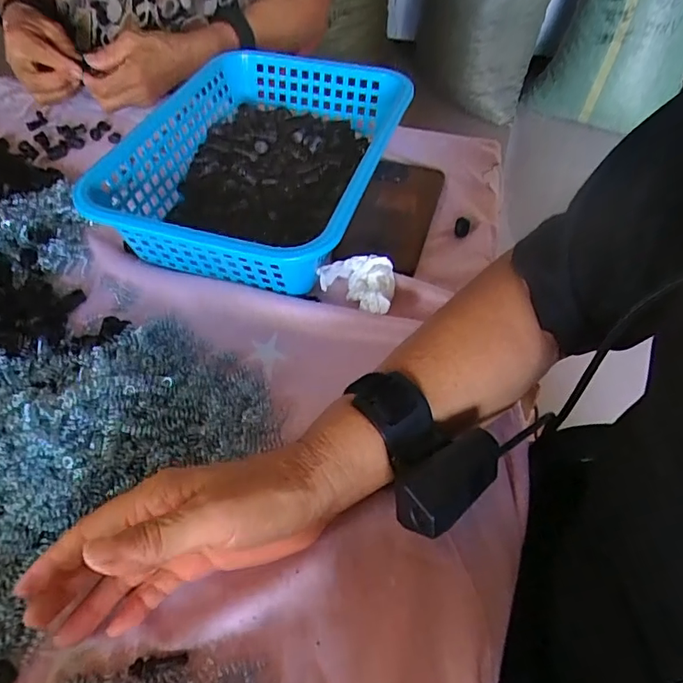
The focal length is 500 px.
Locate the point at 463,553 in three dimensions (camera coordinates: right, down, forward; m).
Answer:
(0.071, 0.123, 0.292)

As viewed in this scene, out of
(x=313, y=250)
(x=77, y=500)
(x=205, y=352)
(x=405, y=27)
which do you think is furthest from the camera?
(x=405, y=27)

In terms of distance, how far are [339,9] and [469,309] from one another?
1.506m

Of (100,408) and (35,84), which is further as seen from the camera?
(35,84)

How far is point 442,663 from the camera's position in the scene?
260 millimetres

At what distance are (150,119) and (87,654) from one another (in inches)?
16.12

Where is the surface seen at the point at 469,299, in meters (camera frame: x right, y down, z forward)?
(0.088, -0.029, 0.344)

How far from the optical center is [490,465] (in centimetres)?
30.3

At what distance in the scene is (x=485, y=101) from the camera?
1557mm

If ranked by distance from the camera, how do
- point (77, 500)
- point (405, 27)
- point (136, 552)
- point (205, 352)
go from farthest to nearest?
point (405, 27) → point (205, 352) → point (77, 500) → point (136, 552)

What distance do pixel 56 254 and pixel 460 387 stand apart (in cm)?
37.6

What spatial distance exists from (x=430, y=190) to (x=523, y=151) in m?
1.270

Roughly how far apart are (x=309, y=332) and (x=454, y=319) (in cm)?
12.3

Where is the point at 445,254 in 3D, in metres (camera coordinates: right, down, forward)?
(0.098, -0.082, 0.474)

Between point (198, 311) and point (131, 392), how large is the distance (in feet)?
0.321

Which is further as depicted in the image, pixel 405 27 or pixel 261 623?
pixel 405 27

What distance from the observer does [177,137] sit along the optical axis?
0.484m

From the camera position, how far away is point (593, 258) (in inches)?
12.01

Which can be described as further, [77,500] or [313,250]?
[313,250]

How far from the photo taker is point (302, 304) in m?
0.411

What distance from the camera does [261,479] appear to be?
24.6 cm

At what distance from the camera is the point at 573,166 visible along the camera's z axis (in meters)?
1.622

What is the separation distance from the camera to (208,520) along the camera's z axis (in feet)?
0.738
